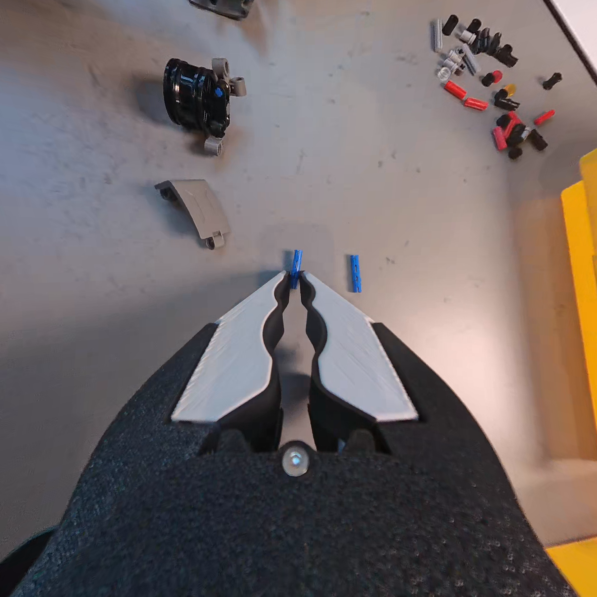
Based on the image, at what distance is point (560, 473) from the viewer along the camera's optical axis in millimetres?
162

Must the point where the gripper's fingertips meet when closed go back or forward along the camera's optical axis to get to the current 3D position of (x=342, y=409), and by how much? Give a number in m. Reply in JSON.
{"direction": "back", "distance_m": 0.085}

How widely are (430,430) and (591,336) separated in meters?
0.189

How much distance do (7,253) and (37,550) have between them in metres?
0.151

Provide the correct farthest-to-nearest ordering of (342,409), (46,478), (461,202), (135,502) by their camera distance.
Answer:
(461,202) → (46,478) → (342,409) → (135,502)

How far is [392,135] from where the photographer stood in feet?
0.573

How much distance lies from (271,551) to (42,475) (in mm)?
166

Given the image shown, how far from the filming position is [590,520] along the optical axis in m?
0.160

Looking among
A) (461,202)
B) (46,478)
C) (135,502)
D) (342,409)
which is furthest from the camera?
(461,202)

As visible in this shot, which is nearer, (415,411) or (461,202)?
(415,411)

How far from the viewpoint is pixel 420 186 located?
17.3 cm

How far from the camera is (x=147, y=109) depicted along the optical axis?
157 millimetres

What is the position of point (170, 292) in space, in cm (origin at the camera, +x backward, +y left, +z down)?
(-14.8, 7.5, -0.3)

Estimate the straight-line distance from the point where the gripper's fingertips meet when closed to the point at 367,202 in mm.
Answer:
70

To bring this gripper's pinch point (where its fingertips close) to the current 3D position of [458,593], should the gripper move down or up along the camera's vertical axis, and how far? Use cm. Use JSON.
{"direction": "down", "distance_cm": 5.8}

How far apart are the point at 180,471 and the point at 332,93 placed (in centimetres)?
22.0

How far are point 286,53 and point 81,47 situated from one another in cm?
12.9

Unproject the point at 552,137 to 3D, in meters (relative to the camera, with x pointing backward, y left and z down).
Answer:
(-0.189, -0.191, -0.121)

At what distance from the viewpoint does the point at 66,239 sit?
14.4 centimetres

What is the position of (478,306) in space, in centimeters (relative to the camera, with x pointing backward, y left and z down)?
(-16.8, -12.1, 0.6)

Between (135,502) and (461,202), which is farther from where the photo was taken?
(461,202)

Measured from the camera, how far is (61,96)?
152 mm

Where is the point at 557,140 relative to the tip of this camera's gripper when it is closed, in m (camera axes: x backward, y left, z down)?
(-0.036, -0.195, -0.105)

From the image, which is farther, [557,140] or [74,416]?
[557,140]

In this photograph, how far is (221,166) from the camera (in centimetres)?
15.9

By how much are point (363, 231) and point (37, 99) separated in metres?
0.213

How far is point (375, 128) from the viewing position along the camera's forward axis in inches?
6.84
